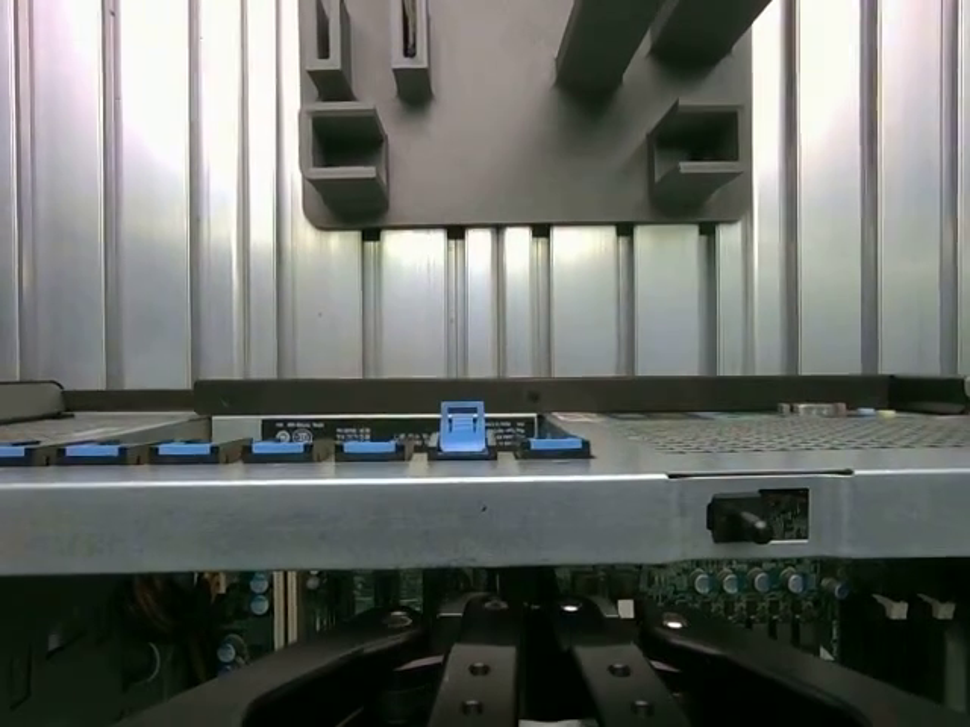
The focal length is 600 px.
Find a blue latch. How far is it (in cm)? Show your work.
Position in the image: (463, 417)
Edges: (440, 427), (485, 427)
Size in pixels = 485 - 440 = 45 px
True size ≈ 1.1 cm
Depth = focal length * true size / size in pixels = 600 * 1.1 / 45 = 14.7 cm
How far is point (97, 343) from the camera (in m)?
0.27
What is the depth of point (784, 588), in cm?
26.1
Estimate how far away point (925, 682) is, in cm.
26.3
